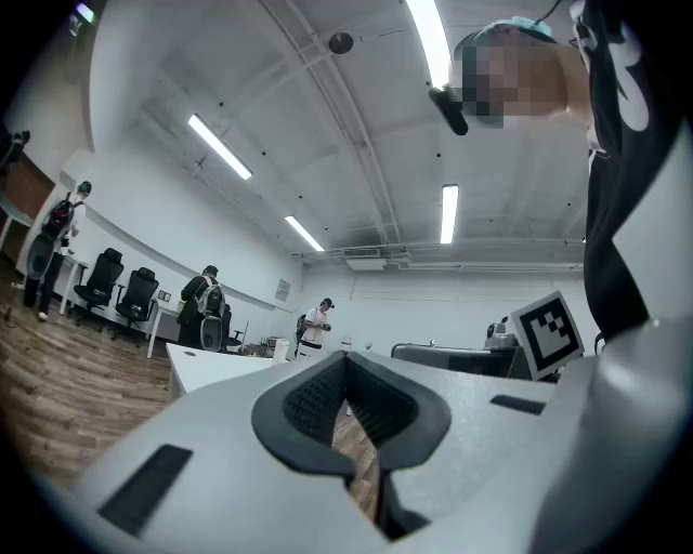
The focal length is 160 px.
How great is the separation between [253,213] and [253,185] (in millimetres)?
636

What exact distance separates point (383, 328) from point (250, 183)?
4.068 m

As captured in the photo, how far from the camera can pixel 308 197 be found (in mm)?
2955

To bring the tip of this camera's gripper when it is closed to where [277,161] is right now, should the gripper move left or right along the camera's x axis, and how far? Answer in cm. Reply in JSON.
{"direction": "left", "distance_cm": 108.8}

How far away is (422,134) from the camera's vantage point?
1632 mm

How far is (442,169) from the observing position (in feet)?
6.603

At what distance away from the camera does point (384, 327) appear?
11.416ft

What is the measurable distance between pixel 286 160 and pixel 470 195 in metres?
3.146

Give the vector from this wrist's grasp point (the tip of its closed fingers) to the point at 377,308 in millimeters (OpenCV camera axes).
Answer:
(758, 762, 3612)

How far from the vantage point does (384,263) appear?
353.8 cm

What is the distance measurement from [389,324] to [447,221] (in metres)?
2.407

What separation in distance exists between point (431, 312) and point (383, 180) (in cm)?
276.3

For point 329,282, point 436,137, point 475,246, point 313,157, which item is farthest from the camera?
point 329,282

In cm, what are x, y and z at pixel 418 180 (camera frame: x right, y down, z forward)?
(119.2, -152.0, 229.0)

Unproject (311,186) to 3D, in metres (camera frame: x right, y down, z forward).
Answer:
(-0.596, -1.574, 2.696)

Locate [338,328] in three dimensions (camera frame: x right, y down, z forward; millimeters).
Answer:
(-151, 1334, 3879)

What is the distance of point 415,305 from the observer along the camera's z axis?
134.43 inches

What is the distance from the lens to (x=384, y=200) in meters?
2.756

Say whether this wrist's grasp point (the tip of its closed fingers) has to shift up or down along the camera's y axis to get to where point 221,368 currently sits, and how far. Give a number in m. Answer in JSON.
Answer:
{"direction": "down", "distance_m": 0.401}

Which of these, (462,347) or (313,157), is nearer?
(313,157)

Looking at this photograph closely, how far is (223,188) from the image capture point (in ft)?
8.181

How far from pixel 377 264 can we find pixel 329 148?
2473mm

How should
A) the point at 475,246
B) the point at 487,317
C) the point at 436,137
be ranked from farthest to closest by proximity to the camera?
the point at 475,246 > the point at 487,317 > the point at 436,137

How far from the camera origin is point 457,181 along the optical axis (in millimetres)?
2115

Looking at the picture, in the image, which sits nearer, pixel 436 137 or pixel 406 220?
pixel 436 137

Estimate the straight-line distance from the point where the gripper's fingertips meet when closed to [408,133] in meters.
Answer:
2.599

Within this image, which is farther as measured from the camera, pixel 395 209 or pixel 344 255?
pixel 344 255
